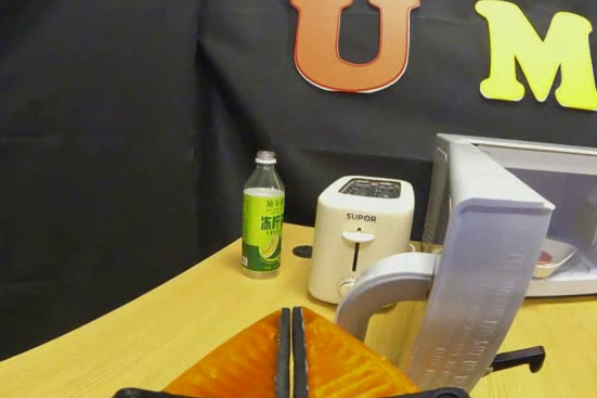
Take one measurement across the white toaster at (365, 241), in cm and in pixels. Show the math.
Real size ≈ 11.6 cm
Edges: (314, 236), (409, 246)
Size in the image = sqrt((409 - 314)^2 + (246 - 236)^2) = 96 px
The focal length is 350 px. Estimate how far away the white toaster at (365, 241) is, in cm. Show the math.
Distance from the camera = focal length * real size / size in the image = 350 * 11.6 / 96 = 42.3 cm
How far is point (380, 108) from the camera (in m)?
0.752
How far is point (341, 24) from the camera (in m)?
0.766
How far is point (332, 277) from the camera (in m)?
0.406
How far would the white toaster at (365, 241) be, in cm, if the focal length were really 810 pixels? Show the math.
Distance from the camera = focal length * real size / size in the image = 810 * 11.6 / 96 = 97.9 cm
